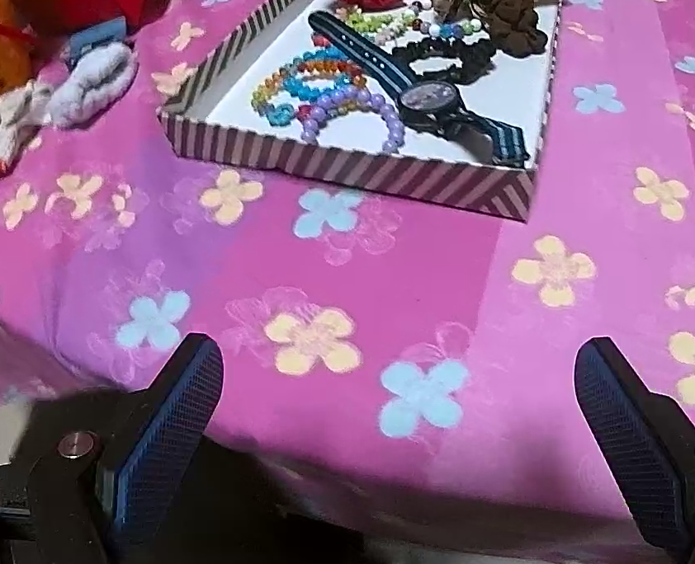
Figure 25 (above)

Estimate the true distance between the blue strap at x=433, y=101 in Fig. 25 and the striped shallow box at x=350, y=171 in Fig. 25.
0.077 m
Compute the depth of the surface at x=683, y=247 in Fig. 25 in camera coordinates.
0.226 m
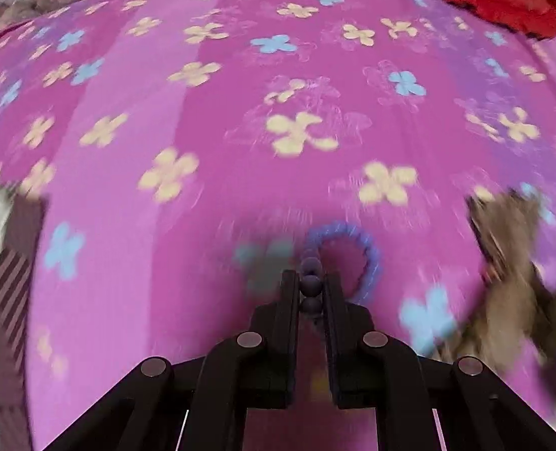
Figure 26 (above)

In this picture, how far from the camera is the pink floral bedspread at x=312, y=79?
0.239 m
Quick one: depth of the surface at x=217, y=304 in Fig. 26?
0.167 m
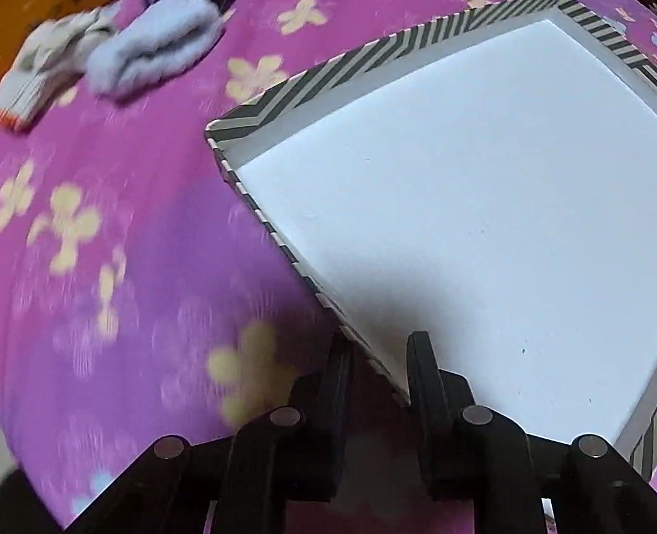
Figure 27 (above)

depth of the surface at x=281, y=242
0.148 m
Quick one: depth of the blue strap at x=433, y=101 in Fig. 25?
0.291 m
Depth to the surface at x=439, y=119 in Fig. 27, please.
0.191 m
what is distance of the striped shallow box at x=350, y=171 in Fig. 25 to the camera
0.262 m
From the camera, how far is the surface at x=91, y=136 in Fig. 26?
0.219 m
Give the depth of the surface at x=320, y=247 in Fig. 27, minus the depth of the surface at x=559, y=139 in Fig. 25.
-0.118 m
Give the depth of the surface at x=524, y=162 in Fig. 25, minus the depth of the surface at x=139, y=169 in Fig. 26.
0.039 m
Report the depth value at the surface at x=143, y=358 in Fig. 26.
0.154 m
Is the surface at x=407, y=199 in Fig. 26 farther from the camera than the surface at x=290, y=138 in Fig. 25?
No
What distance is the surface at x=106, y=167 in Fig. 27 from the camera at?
0.174 m
